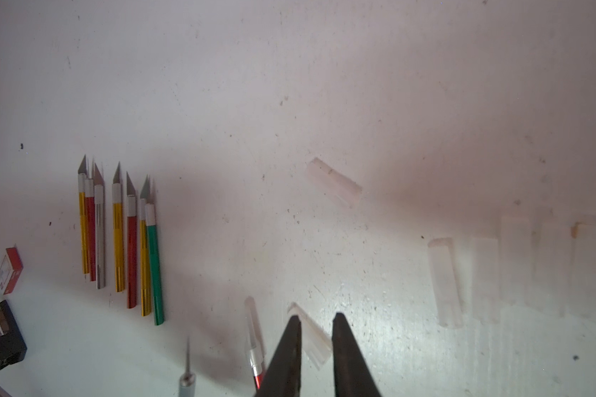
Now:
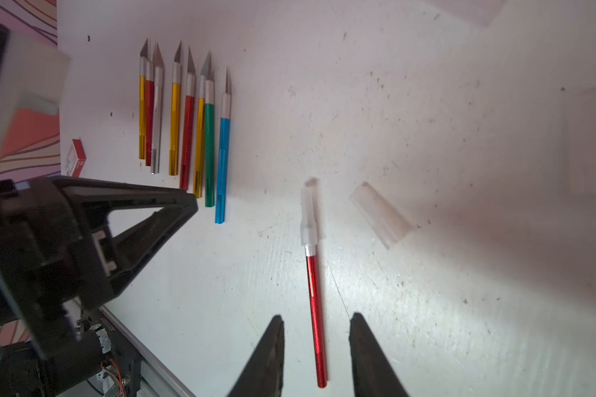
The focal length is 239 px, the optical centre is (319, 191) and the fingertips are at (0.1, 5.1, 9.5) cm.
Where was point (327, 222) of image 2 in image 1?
[269, 339]
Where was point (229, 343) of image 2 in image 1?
out of view
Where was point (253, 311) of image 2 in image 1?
out of view
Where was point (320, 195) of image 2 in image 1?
[259, 313]
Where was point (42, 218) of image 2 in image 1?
out of view
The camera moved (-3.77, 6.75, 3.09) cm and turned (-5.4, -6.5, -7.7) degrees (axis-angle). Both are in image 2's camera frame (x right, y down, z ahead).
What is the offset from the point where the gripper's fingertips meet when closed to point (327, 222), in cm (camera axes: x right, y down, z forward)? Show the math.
Match in image 1: (269, 339)
Lens distortion: small, but non-square pixels can throw off triangulation
Depth by eye ~ 17.9 cm
Right of the camera ~ 0.7 cm
Down from the camera ~ 2.2 cm
From the fingertips = (right, down, depth) - fingertips = (0.7, 2.2, 17.9) - (0.1, 5.1, 9.5) = (0.6, -2.9, 8.4) cm
Is that point where the fingertips would close? no
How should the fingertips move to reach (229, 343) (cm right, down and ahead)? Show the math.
Match in image 1: out of view, so can't triangulate
Depth by eye ~ 24.3 cm
Right of the camera ~ -9.1 cm
Down from the camera ~ 14.4 cm
From the fingertips = (right, down, depth) - fingertips = (-9.1, 14.4, 24.3) - (0.1, 5.1, 9.5) = (-9.2, 9.3, 14.8) cm
Is that point where the fingertips would close? no
